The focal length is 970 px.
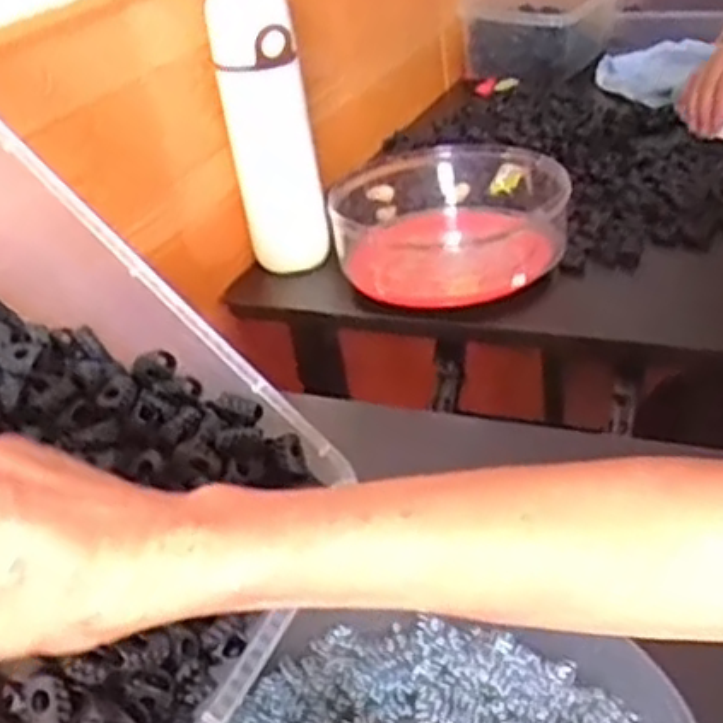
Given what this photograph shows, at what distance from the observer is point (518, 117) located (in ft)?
3.493

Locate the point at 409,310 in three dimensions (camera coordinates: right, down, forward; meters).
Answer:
(0.039, -0.041, 0.784)

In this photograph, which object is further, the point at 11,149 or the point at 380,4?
the point at 380,4

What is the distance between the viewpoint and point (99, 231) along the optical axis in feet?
1.508

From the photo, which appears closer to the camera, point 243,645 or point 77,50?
point 243,645

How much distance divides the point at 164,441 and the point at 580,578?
214 millimetres

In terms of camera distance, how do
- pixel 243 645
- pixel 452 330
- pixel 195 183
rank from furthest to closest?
pixel 195 183 → pixel 452 330 → pixel 243 645

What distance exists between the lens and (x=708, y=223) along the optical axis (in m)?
0.858

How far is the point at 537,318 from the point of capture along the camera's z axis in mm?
749

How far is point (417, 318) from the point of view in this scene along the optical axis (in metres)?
0.778

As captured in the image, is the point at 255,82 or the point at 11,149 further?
the point at 255,82

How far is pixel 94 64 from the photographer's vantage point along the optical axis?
80.6 centimetres

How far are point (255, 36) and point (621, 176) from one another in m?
0.393

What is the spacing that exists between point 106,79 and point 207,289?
0.190 meters

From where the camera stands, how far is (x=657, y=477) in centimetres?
33.3

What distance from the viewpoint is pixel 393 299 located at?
2.614 ft

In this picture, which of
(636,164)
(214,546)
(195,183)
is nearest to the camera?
(214,546)

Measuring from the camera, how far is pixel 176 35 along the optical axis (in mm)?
824

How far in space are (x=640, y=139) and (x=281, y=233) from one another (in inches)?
16.69

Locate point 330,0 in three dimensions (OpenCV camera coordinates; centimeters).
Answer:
(-3.4, -41.8, 116.8)

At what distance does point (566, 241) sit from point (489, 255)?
0.080 m

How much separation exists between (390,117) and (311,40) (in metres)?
0.169

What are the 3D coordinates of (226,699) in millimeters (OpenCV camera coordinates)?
(-52, 132, 375)
